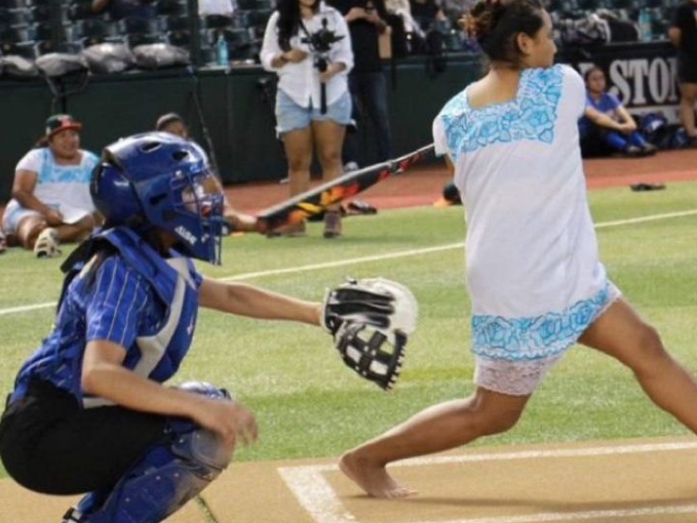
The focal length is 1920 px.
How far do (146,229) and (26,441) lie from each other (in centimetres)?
64

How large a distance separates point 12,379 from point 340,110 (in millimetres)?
6535

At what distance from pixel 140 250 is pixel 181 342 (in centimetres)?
28

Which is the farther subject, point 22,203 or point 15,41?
point 15,41

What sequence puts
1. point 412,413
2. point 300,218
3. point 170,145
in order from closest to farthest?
point 170,145
point 300,218
point 412,413

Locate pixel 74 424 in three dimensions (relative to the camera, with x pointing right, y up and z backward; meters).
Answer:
(-0.72, -0.43, -5.10)

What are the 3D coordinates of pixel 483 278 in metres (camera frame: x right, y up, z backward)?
(0.41, -0.05, -5.79)

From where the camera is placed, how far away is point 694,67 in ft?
76.2

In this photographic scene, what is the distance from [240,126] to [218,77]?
1.99ft

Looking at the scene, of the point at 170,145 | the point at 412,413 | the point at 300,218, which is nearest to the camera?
the point at 170,145

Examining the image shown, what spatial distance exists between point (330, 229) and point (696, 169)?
23.1 ft

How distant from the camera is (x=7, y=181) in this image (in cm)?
1957

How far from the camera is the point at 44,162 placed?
1548 centimetres

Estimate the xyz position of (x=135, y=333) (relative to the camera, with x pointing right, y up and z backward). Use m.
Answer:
(-0.55, -0.18, -4.96)

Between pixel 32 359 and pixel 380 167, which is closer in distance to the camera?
pixel 32 359

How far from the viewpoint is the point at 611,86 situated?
23352mm

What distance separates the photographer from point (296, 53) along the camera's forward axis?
14.9 meters

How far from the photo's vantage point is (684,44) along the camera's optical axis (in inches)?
914

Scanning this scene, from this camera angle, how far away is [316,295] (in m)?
11.5

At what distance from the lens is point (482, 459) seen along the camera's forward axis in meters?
6.86

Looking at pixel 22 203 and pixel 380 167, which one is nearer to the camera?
pixel 380 167

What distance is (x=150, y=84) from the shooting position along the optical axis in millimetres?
20181

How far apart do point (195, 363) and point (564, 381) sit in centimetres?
189
